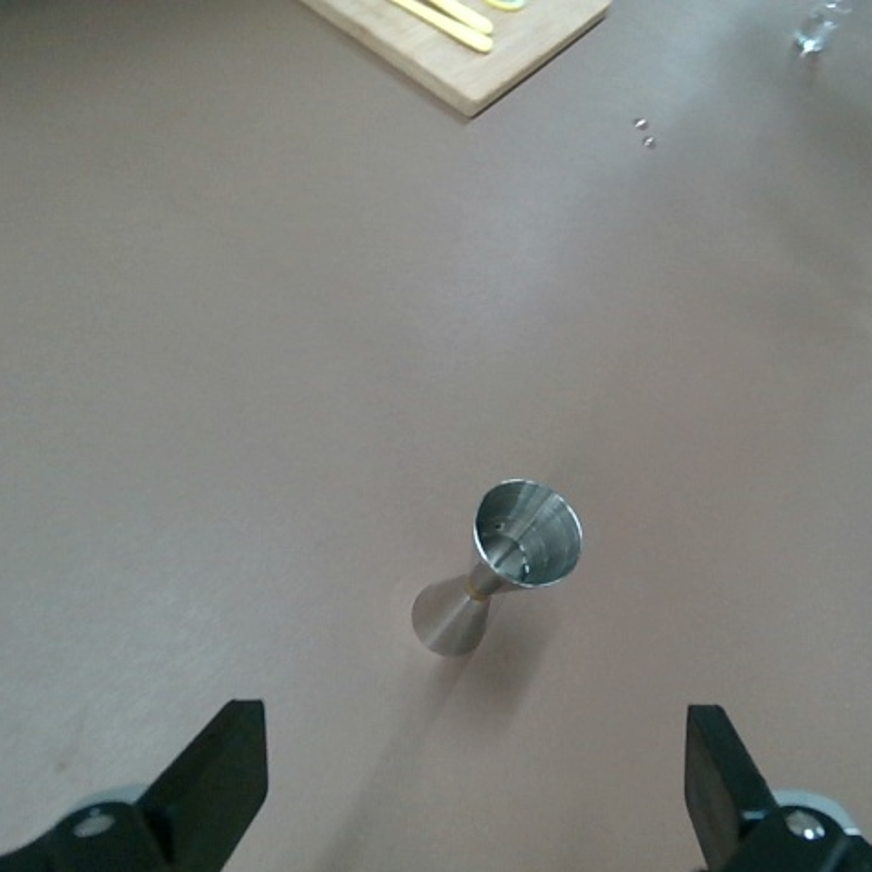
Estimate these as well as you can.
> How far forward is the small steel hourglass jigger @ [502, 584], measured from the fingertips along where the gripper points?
Approx. 123 mm.
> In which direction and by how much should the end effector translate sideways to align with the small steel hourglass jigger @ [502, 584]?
1 mm to the right, approximately.
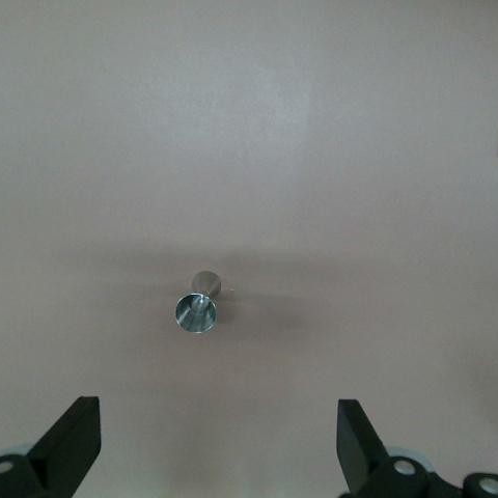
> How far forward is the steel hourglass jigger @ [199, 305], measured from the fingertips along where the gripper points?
Approx. 301 mm.
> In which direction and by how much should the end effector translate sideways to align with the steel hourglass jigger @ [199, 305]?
44 mm to the left, approximately.
